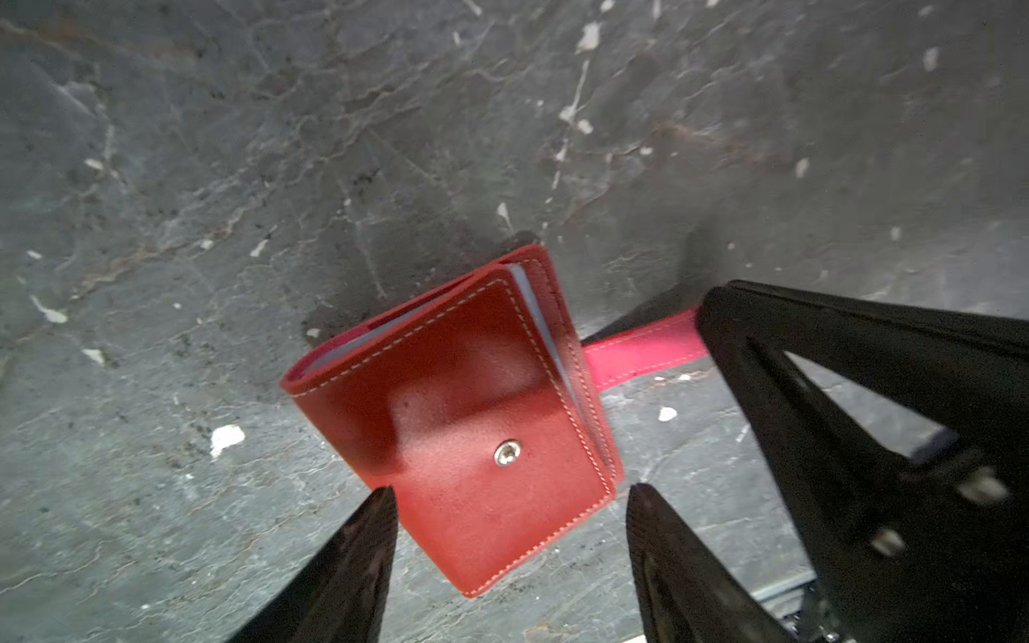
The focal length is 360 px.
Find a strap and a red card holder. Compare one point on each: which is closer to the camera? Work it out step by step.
Strap: at (662, 344), depth ≈ 13.3 cm
Red card holder: at (462, 373), depth ≈ 9.9 cm
Compare the depths: 9.9 < 13.3
Answer: red card holder
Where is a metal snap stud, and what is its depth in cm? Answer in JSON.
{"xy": [509, 449], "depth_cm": 11.2}
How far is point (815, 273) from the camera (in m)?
0.14
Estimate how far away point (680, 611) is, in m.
0.07
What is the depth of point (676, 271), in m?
0.13
